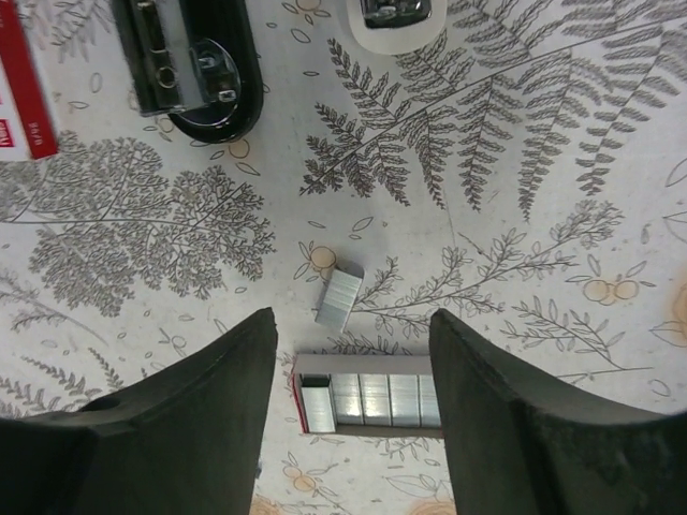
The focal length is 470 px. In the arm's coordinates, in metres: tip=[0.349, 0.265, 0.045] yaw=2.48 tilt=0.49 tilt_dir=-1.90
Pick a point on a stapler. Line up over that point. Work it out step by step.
Stapler: at (187, 42)
Going straight down, the gripper lands at: (370, 268)
Gap right in the image ~ -0.049 m
Gap up in the image ~ 0.082 m
Image right, in the arm's axes = (cos(yaw), sin(yaw)) = (cos(2.48), sin(2.48)) = (-0.789, 0.614)
Image up, in the arm's axes = (-sin(yaw), cos(yaw)) = (-0.614, -0.789)
Move = gap right * image right + gap up * image up = -0.049 * (-0.789, 0.614) + 0.082 * (-0.614, -0.789) = (-0.012, -0.095) m
Target = tip + move = (0.349, 0.265) + (-0.012, -0.095) = (0.337, 0.170) m
Distance to move = sqrt((-0.012)**2 + (-0.095)**2) = 0.096 m
Lined up already (within 0.02 m)? 0.096 >= 0.02, so no
